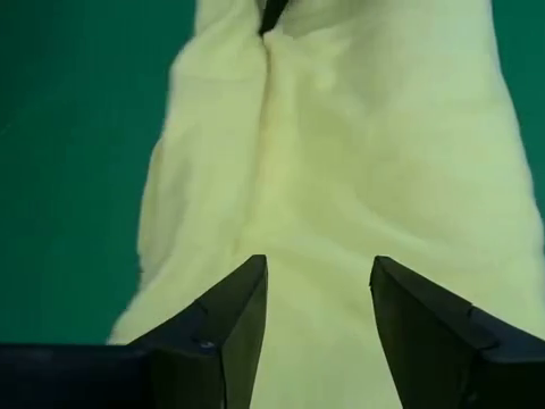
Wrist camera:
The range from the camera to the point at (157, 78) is 244 millimetres.
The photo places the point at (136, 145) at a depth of 229 millimetres.
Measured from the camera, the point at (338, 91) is 219 millimetres away.
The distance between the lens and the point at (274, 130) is 220 millimetres.
